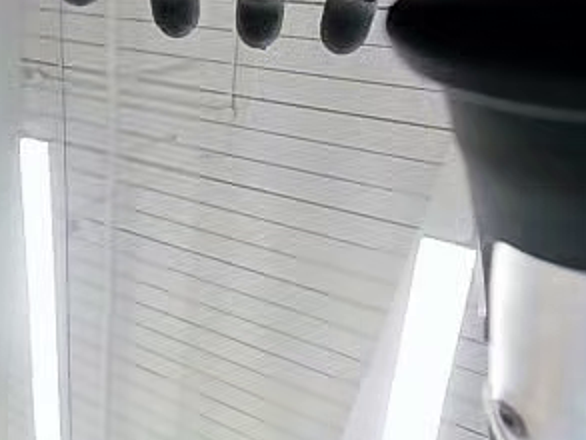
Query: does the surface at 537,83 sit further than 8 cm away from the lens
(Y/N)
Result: N
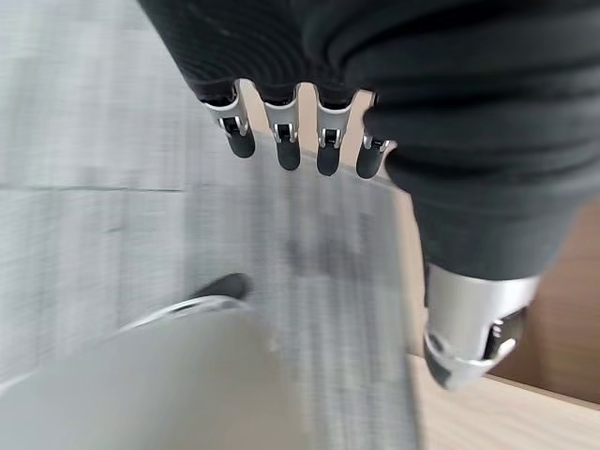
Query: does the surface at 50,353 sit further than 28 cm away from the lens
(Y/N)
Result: Y
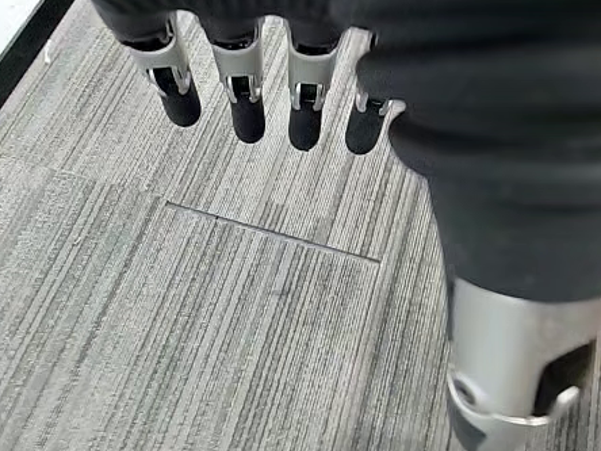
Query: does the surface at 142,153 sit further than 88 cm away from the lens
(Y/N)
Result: N
